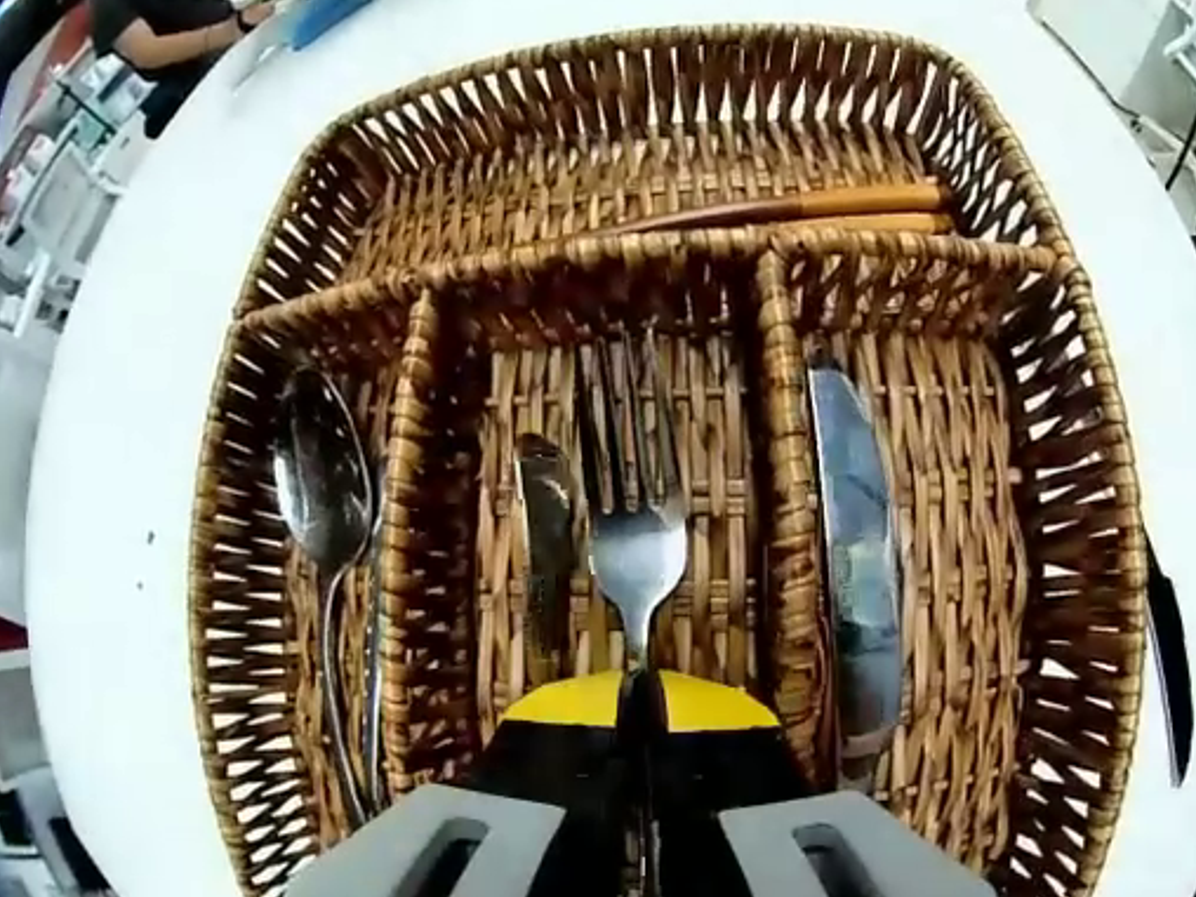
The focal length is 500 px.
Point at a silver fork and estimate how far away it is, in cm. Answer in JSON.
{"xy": [641, 540], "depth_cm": 12.1}
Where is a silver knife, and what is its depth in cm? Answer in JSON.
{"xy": [855, 490], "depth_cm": 12.1}
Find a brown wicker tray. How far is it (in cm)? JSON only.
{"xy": [971, 340], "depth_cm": 12.9}
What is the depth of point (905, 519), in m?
0.122
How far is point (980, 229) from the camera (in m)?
0.129
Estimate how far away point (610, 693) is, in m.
0.091
